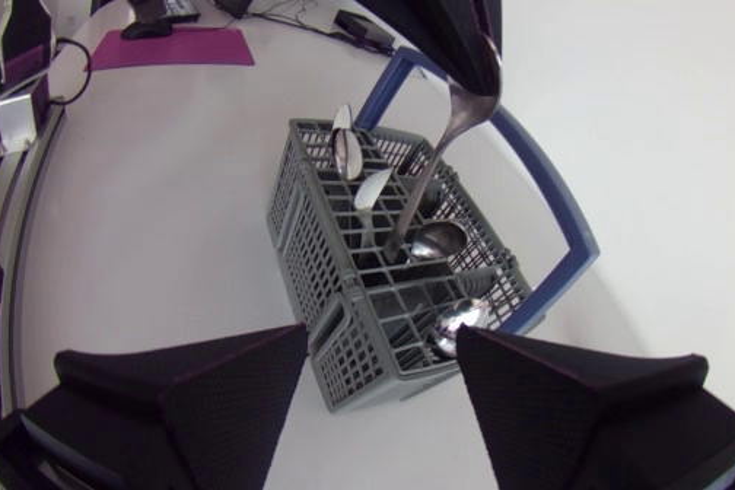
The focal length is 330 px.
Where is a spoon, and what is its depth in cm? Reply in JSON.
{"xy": [468, 311], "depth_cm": 16.5}
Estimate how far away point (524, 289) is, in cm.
24.8
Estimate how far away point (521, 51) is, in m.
0.676
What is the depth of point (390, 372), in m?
0.155
